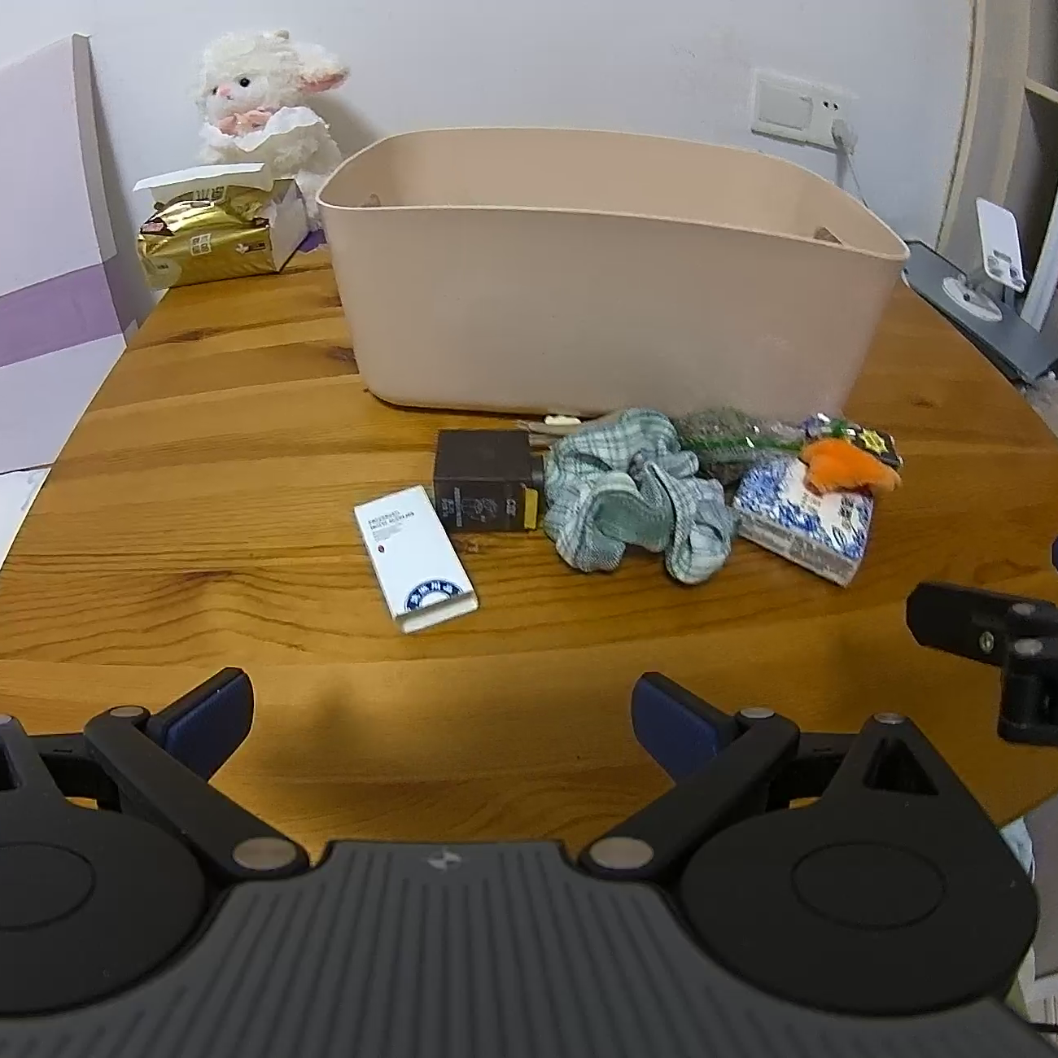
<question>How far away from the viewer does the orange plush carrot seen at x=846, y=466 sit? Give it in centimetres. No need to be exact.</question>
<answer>22 centimetres</answer>
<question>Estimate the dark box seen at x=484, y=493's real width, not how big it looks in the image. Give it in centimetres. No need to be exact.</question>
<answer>5 centimetres</answer>
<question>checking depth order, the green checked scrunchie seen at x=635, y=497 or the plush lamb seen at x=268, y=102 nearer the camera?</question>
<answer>the green checked scrunchie</answer>
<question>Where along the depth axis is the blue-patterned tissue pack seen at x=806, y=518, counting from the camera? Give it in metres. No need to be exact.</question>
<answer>0.23 metres</answer>
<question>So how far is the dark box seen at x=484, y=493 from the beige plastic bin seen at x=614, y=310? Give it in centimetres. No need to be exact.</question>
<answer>10 centimetres</answer>
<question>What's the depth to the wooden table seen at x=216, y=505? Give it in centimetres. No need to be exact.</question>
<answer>29 centimetres</answer>
